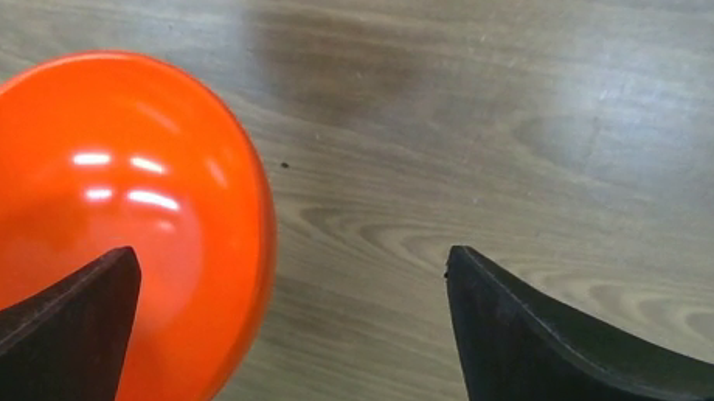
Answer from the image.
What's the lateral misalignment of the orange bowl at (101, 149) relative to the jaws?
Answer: 6.2 cm left.
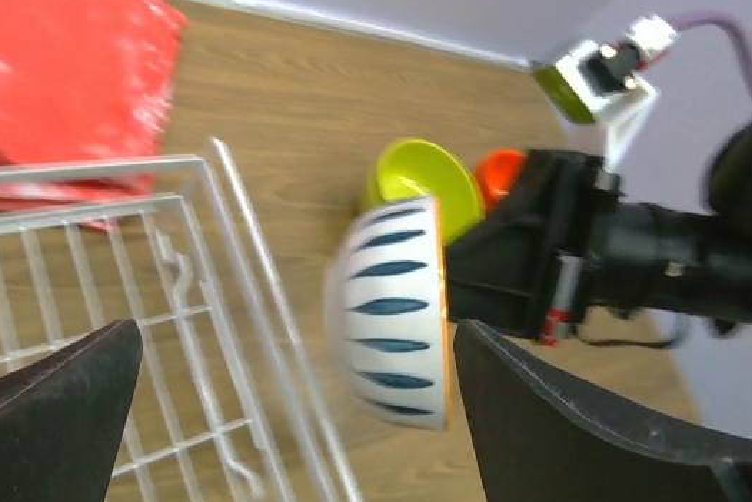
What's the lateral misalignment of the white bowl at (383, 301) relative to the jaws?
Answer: 3.2 cm right.
